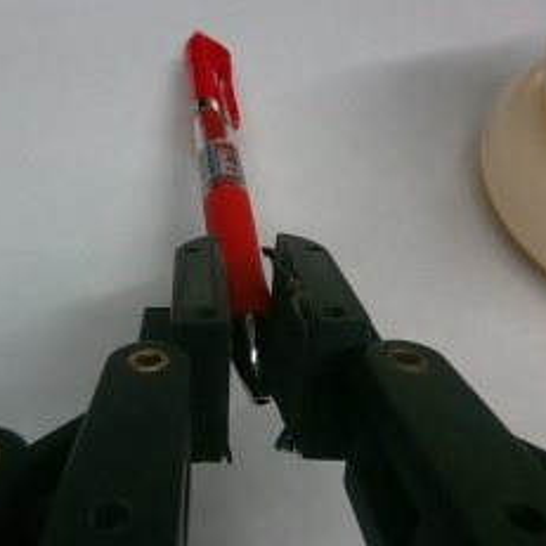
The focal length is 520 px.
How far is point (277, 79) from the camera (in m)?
0.195
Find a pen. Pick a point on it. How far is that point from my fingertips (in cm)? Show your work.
Where the fingertips would meet: pixel (242, 296), depth ~ 11.4 cm
Pen: pixel (206, 55), depth ~ 17.9 cm
Forward = object depth - fingertip depth = 17.9 - 11.4 = 6.5 cm
Right of the fingertips ~ -0.7 cm
Down from the fingertips ~ -8.0 cm
Straight-line distance = sqrt(forward**2 + right**2 + down**2) = sqrt(6.5**2 + (-0.7)**2 + (-8.0)**2) = 10.3 cm
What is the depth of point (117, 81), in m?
0.188
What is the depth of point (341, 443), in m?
0.082
